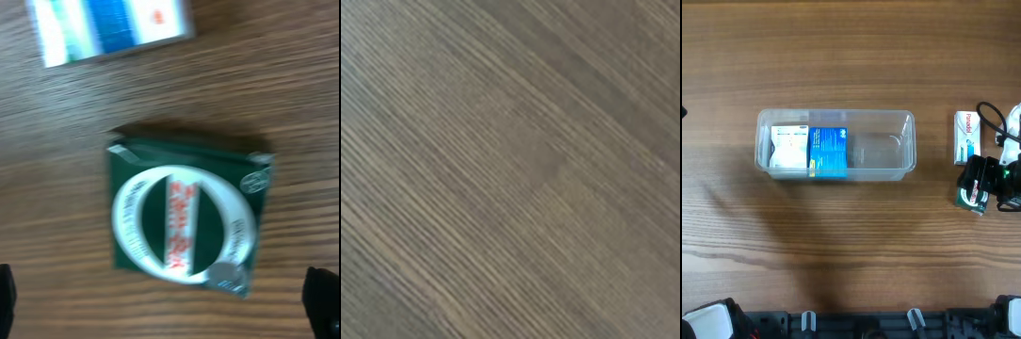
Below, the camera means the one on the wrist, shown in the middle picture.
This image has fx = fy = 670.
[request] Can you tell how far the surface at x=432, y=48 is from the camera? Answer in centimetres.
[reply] 31.9 centimetres
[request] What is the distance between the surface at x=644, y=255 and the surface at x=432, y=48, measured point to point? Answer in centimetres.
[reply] 14.3 centimetres
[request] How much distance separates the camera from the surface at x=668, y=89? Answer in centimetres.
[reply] 36.0 centimetres
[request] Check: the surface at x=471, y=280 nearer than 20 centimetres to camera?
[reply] no
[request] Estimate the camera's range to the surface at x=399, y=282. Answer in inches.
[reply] 11.7 inches
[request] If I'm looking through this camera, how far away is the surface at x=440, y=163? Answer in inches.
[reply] 12.3 inches
